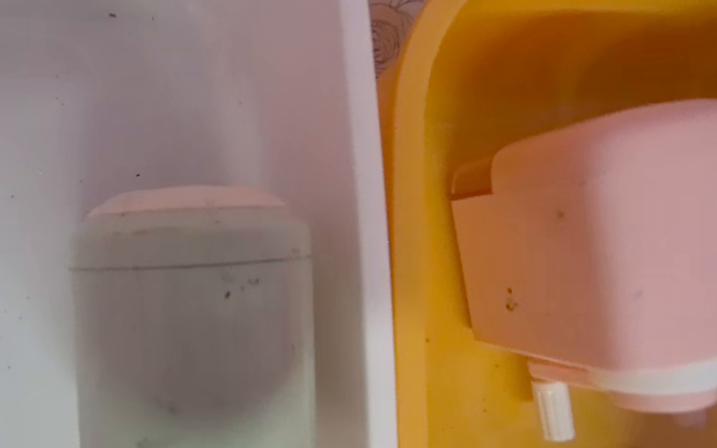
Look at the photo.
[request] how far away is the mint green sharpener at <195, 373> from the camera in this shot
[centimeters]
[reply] 11.4
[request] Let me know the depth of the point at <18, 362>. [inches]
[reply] 6.9
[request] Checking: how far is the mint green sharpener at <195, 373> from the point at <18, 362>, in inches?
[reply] 3.9
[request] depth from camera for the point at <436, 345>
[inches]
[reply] 9.1
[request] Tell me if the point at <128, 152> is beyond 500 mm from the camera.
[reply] No
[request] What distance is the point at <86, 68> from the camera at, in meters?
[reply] 0.186
